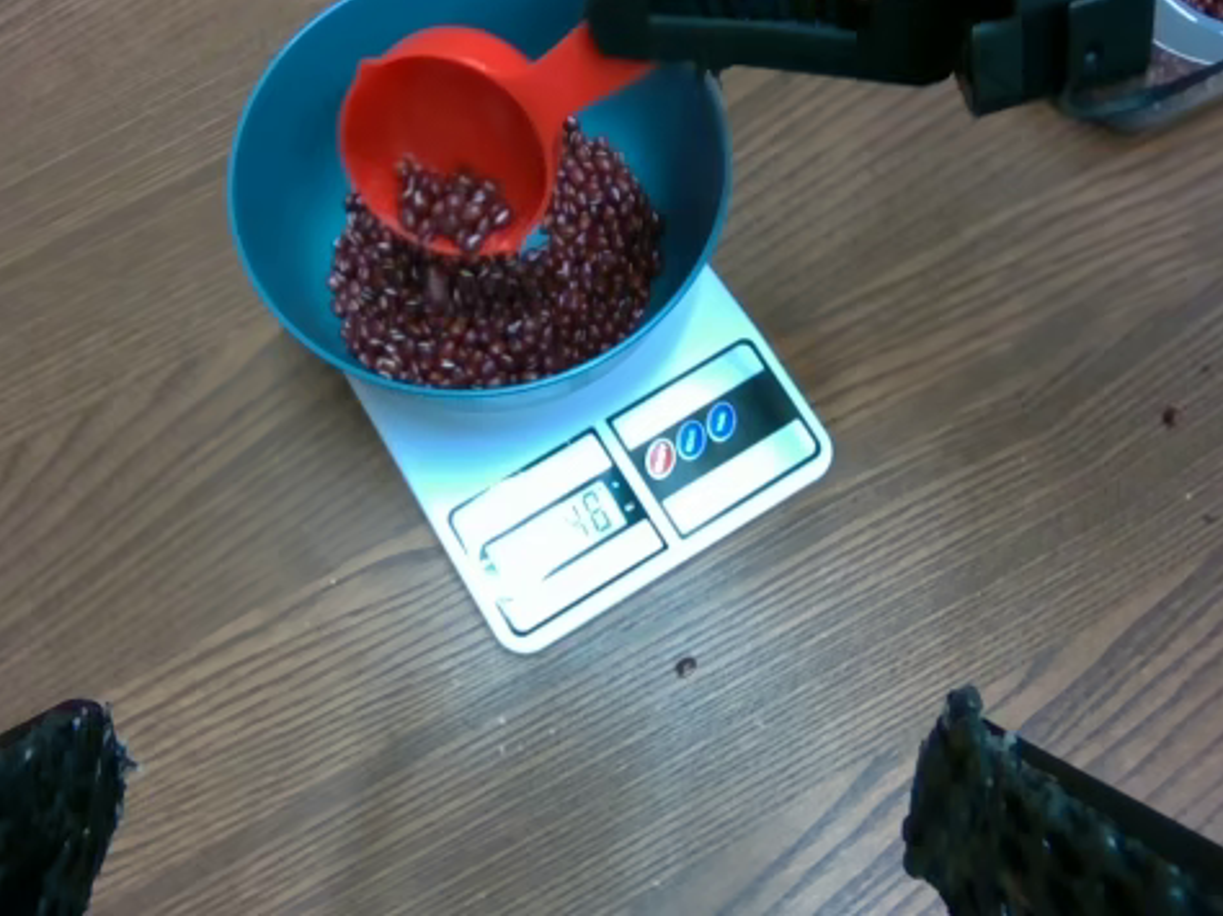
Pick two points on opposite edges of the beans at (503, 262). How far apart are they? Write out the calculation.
True size ≈ 13.0 cm
Edge pixels: (331, 306), (659, 224)
Size in pixels = √((659 − 331)² + (306 − 224)²) = 338 px
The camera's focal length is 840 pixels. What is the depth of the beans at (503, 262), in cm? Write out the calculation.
Distance = focal length × true size ÷ size in pixels = 840 × 13.0 ÷ 338 = 32.3 cm
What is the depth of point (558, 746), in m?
0.318
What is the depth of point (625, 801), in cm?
31.2
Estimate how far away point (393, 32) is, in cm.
31.2
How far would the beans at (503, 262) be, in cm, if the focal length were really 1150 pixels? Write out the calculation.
Distance = focal length × true size ÷ size in pixels = 1150 × 13.0 ÷ 338 = 44.2 cm
